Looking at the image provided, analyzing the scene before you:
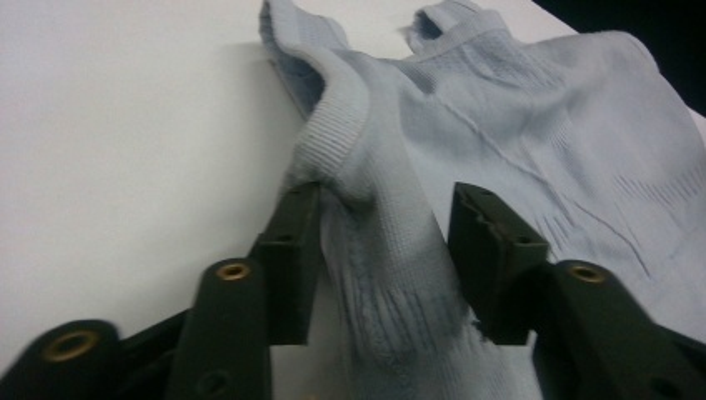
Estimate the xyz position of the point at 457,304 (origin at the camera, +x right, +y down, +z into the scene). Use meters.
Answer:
(0.028, 0.028, 0.098)

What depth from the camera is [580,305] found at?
0.206 ft

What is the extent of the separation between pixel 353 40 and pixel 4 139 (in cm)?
21.1

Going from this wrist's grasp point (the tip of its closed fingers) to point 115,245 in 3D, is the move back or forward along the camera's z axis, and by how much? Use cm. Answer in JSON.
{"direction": "forward", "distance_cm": 2.8}

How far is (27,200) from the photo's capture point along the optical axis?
0.144 m

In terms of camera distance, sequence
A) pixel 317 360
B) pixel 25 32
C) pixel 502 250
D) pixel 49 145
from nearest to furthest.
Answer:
1. pixel 502 250
2. pixel 317 360
3. pixel 49 145
4. pixel 25 32

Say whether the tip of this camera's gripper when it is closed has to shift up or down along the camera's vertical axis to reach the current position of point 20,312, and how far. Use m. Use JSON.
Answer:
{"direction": "down", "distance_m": 0.030}

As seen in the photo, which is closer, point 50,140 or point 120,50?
point 50,140

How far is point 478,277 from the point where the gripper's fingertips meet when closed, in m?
0.035

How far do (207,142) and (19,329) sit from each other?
0.103 m

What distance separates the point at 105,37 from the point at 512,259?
248mm

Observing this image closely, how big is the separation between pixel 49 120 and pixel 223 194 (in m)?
0.090

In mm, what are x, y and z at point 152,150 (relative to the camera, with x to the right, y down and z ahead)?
(-96, -24, 171)

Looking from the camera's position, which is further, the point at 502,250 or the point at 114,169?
the point at 114,169

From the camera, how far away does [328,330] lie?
13.7 cm

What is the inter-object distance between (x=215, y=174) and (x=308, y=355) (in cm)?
9.5

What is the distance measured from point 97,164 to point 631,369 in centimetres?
19.4

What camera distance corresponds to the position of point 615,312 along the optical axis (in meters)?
0.062

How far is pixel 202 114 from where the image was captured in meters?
0.192

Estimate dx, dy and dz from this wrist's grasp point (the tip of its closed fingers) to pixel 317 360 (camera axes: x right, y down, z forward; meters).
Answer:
(-0.022, 0.049, 0.015)

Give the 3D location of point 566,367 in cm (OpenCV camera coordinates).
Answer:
(3.8, 3.0, 6.4)

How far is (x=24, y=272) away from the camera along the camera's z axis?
12.9 centimetres

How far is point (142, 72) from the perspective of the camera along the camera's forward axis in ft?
0.658

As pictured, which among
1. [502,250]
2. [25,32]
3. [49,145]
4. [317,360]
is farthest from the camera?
[25,32]

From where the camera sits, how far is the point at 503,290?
0.255 ft

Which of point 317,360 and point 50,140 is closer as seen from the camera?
point 317,360

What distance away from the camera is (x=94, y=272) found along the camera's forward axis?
13.4 centimetres
